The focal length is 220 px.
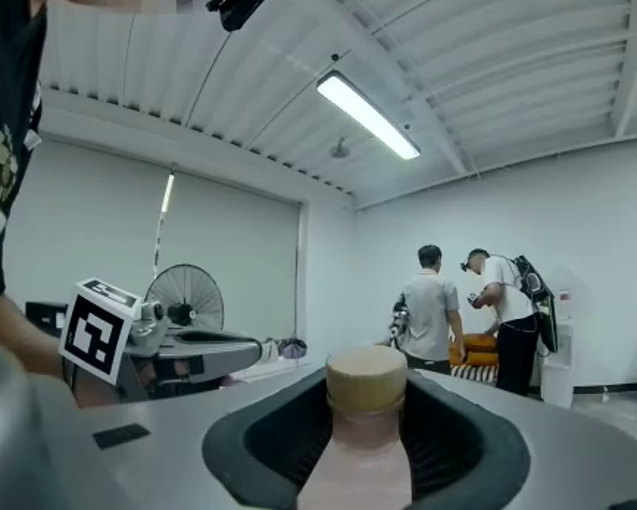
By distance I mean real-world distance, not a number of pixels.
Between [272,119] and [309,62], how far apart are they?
0.810 metres

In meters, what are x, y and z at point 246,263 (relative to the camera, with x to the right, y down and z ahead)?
(-0.941, 0.111, 2.938)

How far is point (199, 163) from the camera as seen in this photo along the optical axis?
2.530m

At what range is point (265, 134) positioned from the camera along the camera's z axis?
2.451m

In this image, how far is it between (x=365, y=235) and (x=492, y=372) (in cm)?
273.7

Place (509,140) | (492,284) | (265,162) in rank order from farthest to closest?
(265,162) → (509,140) → (492,284)

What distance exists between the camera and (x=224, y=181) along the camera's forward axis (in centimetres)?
286.5

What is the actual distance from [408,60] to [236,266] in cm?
280.2

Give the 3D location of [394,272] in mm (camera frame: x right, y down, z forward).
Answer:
(1133, 263, 3184)

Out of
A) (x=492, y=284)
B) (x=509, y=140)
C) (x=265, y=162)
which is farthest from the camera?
(x=265, y=162)

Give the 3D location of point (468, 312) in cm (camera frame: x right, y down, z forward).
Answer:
(182.4, 71.3, 229.6)

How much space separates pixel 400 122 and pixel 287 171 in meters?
1.661

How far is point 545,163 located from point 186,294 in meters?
3.987

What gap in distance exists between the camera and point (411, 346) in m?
1.536

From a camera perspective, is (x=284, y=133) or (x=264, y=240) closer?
(x=284, y=133)

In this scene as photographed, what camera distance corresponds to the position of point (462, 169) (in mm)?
2321

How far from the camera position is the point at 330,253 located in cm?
348.2

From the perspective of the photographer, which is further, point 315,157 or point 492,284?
point 315,157

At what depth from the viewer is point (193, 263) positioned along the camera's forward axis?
2.546 meters

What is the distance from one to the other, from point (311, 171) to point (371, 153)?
95.0 cm

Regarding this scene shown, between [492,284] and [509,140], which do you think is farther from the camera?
[509,140]

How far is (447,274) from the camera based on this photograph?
2568mm

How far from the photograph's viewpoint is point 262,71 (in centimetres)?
160.0
